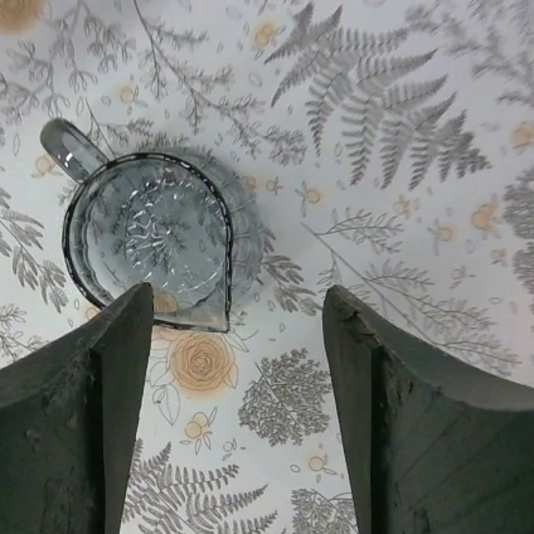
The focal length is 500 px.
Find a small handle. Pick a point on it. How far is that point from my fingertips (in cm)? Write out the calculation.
Where the fingertips would meet: pixel (236, 296), depth ≈ 14.9 cm
Small handle: pixel (64, 142), depth ≈ 23.0 cm
Ahead = object depth - fingertip depth = 23.0 - 14.9 = 8.1 cm
Right of the fingertips ≈ -8.2 cm
Down from the fingertips ≈ -6.2 cm
Straight-line distance = √(ahead² + right² + down²) = √(8.1² + (-8.2)² + (-6.2)²) = 13.1 cm
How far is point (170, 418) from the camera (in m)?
0.313
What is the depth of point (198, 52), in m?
0.315
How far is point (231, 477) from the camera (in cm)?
31.3
